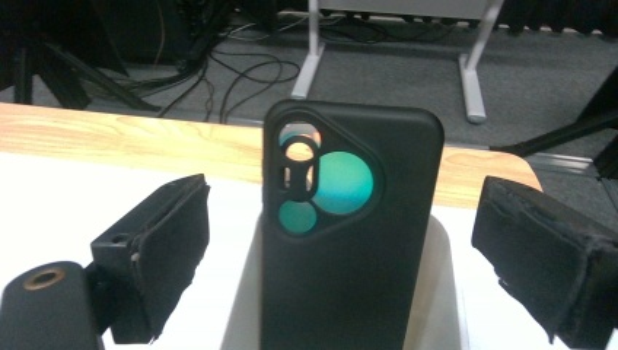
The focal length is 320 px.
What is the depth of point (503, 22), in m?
1.753
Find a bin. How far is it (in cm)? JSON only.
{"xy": [445, 280], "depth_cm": 14.9}
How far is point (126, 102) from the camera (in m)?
1.362
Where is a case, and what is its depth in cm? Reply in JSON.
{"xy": [350, 241], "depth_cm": 14.5}
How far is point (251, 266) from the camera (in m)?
0.150
